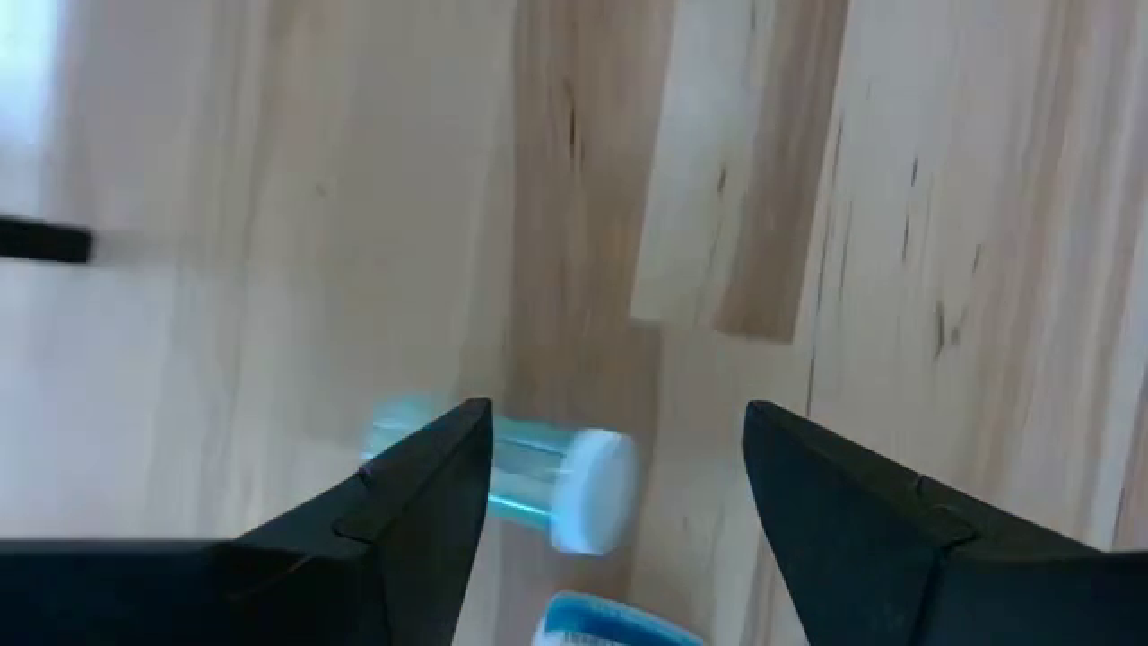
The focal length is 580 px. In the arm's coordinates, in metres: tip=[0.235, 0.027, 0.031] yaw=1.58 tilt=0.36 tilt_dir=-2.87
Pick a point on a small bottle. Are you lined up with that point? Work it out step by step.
Small bottle: at (512, 480)
Spot straight below the gripper: (633, 397)
Offset right in the picture ≈ -0.029 m
Offset up in the picture ≈ -0.018 m
Picture right, in the arm's axes = (cos(yaw), sin(yaw)) = (cos(1.58), sin(1.58)) = (-0.009, 1.000)
Picture up, in the arm's axes = (-sin(yaw), cos(yaw)) = (-1.000, -0.009)
Move = offset right × picture right + offset up × picture up = -0.029 × (-0.009, 1.000) + (-0.018) × (-1.000, -0.009) = (0.018, -0.029) m
Goal = tip + move = (0.235, 0.027) + (0.018, -0.029) = (0.253, -0.002) m
Distance to move = √(0.018² + (-0.029)²) = 0.034 m
Lined up (within 0.02 m)? 0.034 ≥ 0.02, so no
